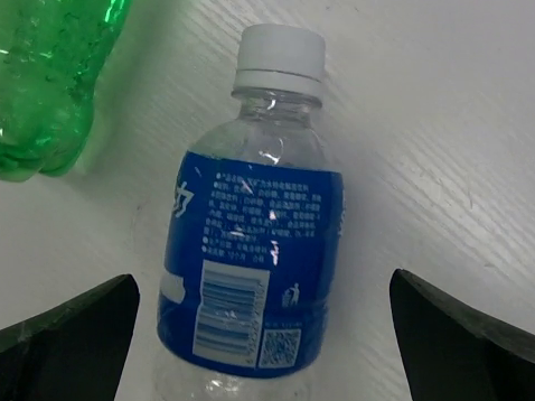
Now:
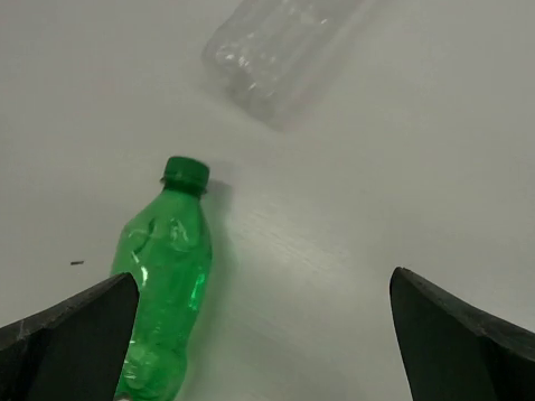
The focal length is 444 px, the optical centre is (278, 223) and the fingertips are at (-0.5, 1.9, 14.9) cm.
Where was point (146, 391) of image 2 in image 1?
[21, 150]
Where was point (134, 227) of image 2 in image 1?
out of view
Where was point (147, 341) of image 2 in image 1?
[27, 71]
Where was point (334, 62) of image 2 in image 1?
out of view
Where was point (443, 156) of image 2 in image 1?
out of view
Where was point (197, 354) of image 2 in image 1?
[114, 110]
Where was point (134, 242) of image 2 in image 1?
out of view
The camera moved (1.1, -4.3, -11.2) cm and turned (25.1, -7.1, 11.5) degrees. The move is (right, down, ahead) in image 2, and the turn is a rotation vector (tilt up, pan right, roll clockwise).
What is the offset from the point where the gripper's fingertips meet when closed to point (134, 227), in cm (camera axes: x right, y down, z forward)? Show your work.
Same point in image 1: out of view, so can't triangulate
Estimated depth ≈ 29.5 cm
Right of the camera = (x - centre x) × depth / focal length = (134 - 278) × 29.5 / 444 = -9.6 cm
Down from the camera = (y - centre y) × depth / focal length = (227 - 223) × 29.5 / 444 = 0.3 cm
From the fingertips = (right, down, depth) - fingertips = (-9.6, 0.3, 29.5) - (-0.5, 1.9, 14.9) = (-9.1, -1.6, 14.6) cm
Between the fingers? no
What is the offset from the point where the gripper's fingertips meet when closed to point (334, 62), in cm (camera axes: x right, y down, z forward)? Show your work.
Same point in image 1: out of view, so can't triangulate
Estimated depth ≈ 34.4 cm
Right of the camera = (x - centre x) × depth / focal length = (334 - 278) × 34.4 / 444 = 4.3 cm
Down from the camera = (y - centre y) × depth / focal length = (62 - 223) × 34.4 / 444 = -12.5 cm
From the fingertips = (right, down, depth) - fingertips = (4.3, -12.5, 34.4) - (-0.5, 1.9, 14.9) = (4.8, -14.4, 19.5) cm
Between the fingers? no
